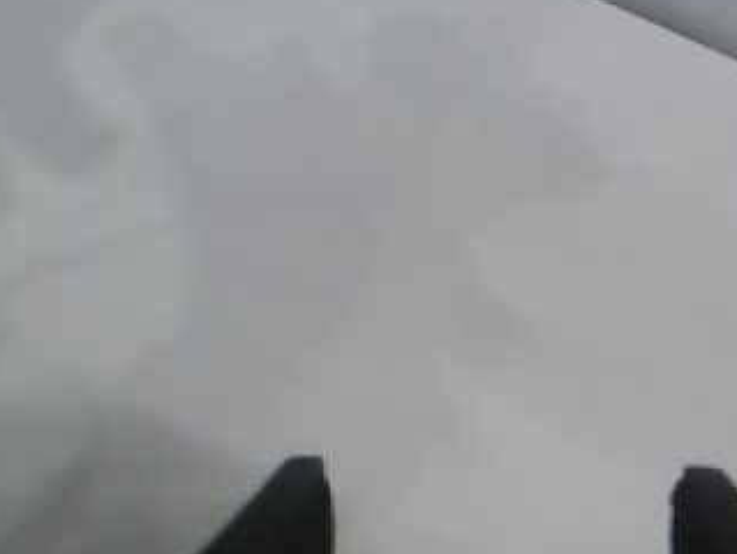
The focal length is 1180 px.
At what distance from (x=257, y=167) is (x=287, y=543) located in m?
0.301

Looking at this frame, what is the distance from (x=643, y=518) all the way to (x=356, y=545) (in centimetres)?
8.2

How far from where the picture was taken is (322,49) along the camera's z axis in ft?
1.380

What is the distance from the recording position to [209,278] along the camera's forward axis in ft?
1.237

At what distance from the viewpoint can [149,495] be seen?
35.1 cm

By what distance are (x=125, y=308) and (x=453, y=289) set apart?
10.0cm

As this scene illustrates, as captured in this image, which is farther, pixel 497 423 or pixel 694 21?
pixel 694 21

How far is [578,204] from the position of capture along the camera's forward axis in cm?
38.6

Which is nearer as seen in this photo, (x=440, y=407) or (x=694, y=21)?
(x=440, y=407)

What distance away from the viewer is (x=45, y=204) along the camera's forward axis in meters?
0.391

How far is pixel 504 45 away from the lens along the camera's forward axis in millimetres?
425

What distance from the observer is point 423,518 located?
13.44 inches

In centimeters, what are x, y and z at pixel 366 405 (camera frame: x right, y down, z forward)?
(0.0, 3.8, 35.7)

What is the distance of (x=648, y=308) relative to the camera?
36.9cm

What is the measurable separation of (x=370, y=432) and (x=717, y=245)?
129 millimetres

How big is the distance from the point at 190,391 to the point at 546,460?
107 millimetres

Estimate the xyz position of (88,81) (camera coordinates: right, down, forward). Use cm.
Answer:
(-9.3, -6.6, 41.2)

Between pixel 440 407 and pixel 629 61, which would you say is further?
pixel 629 61

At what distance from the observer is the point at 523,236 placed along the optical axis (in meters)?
0.381

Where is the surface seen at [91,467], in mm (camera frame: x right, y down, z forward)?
(-78, 54, 355)

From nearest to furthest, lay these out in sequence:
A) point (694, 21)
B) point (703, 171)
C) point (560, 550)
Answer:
point (560, 550) < point (703, 171) < point (694, 21)

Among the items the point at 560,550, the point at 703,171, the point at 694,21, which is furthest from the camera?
the point at 694,21

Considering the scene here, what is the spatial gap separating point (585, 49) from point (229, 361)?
173 millimetres
